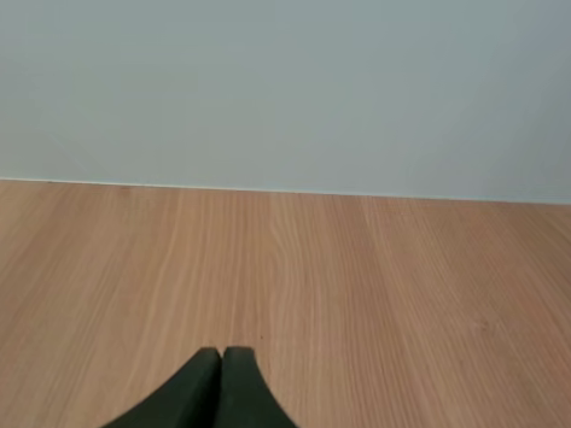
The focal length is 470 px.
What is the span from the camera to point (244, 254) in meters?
0.35

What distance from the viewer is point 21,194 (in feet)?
1.31

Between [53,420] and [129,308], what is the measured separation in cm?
8.5

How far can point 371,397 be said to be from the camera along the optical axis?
255 millimetres

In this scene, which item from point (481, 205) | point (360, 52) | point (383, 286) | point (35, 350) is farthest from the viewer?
point (481, 205)

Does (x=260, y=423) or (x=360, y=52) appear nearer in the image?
(x=260, y=423)

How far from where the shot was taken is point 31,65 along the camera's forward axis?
36.1 centimetres

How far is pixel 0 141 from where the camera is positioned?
0.40 m

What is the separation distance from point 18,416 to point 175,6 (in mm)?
283

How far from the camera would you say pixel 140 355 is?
0.879ft

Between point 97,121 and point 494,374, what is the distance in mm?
349

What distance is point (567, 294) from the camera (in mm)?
341

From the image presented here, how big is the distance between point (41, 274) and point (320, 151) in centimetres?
24.1

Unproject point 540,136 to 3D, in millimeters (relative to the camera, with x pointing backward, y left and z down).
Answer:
(-413, -222, -67)

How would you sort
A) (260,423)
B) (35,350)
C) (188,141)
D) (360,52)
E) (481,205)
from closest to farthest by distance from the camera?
1. (260,423)
2. (35,350)
3. (360,52)
4. (188,141)
5. (481,205)

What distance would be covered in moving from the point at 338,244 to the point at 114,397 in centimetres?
20.3

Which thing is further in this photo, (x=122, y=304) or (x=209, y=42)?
(x=209, y=42)

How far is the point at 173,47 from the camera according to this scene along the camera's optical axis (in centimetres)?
35.8

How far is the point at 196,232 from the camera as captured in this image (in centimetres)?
37.5

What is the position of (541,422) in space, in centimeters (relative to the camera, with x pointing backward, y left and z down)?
(-24.9, -14.0, 11.4)

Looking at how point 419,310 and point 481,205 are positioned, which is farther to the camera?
point 481,205

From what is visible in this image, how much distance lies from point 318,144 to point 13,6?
0.821ft

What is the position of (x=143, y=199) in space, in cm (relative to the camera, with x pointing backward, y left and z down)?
(-41.0, 12.5, -1.2)
